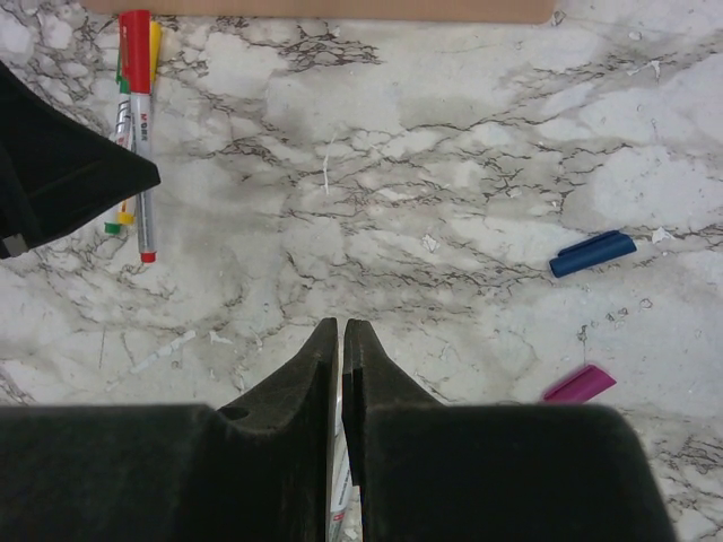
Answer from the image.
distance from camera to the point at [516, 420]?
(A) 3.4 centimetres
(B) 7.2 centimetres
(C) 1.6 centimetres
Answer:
A
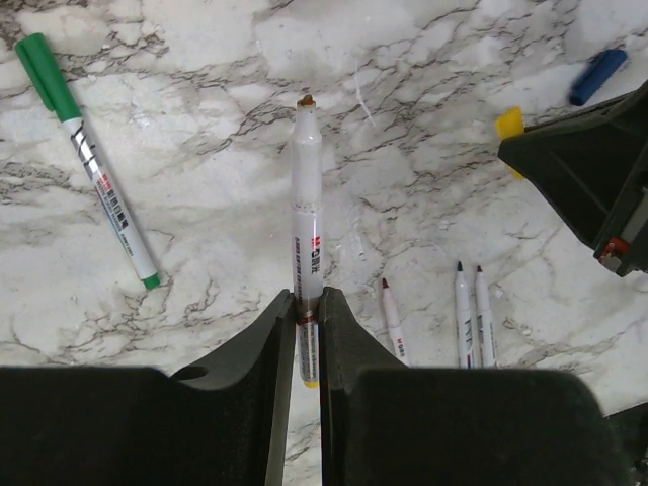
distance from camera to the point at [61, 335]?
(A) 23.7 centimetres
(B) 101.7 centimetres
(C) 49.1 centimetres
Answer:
A
